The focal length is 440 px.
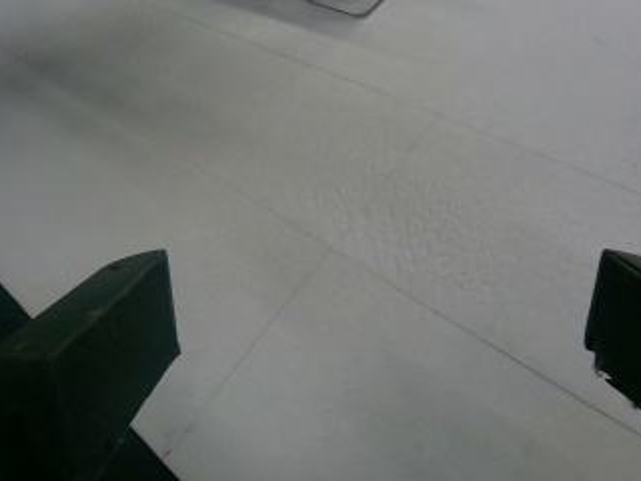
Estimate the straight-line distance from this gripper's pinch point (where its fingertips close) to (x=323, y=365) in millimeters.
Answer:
79

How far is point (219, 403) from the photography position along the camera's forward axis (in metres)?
0.178

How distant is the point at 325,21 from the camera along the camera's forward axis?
28.2 cm

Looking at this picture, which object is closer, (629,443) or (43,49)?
(629,443)

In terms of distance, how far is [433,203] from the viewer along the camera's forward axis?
201 millimetres

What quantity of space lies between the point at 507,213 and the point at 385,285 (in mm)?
64

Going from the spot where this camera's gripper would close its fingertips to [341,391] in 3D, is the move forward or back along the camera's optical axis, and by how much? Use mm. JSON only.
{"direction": "forward", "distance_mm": 58}

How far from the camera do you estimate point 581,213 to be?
0.183m

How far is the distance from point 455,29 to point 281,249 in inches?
6.69

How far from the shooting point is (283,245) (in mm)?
207

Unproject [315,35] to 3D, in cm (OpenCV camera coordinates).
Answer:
(-0.3, -13.1, 27.6)

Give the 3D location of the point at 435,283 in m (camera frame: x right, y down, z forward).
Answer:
(0.049, 0.018, 0.182)

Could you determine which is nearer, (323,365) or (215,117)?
(323,365)

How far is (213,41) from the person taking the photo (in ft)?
0.969

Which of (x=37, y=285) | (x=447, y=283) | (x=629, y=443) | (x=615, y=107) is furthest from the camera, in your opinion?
(x=37, y=285)

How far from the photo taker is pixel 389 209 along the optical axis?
0.670ft

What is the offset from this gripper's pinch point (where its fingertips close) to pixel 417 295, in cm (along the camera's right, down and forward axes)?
(2.7, 1.7, 7.0)

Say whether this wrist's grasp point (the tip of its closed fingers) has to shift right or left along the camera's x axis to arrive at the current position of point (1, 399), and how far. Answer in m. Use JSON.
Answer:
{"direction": "left", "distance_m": 0.058}

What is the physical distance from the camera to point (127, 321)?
0.078 m

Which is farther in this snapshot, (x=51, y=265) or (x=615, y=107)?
(x=51, y=265)

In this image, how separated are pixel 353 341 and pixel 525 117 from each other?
0.141 meters

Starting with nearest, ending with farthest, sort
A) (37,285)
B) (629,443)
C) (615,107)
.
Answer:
(629,443), (615,107), (37,285)

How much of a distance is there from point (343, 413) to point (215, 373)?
2.24 inches

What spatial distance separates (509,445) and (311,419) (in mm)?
72

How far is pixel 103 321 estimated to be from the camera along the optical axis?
72 millimetres

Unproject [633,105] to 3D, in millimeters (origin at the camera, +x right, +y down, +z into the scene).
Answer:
(153, -66, 204)

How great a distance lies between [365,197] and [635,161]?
4.86 inches
